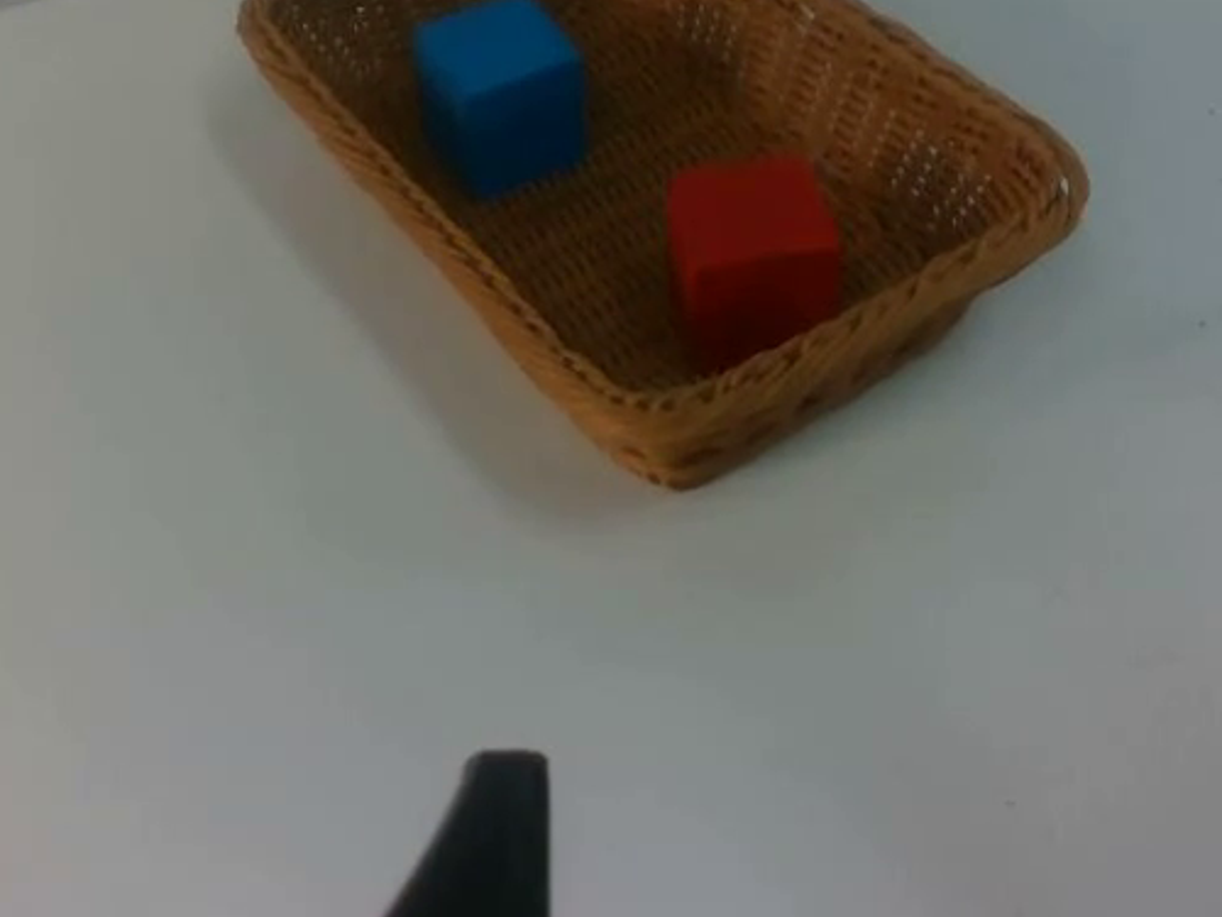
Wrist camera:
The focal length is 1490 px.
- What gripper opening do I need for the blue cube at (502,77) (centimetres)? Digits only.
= 6.8
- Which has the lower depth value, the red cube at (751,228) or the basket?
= red cube
